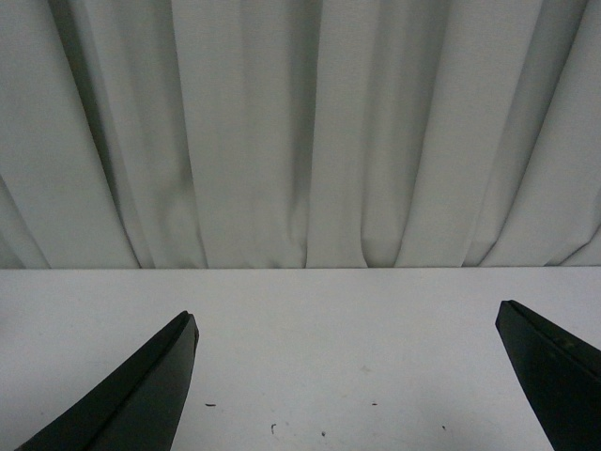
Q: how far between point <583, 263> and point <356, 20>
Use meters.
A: 0.473 meters.
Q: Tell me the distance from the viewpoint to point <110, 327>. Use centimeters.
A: 44.0 centimeters.
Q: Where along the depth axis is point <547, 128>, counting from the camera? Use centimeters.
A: 39.6 centimeters.
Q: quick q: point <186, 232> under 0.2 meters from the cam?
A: No.
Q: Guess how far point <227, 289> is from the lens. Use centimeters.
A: 49.5 centimeters.
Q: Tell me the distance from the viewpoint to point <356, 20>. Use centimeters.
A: 33.0 centimeters.
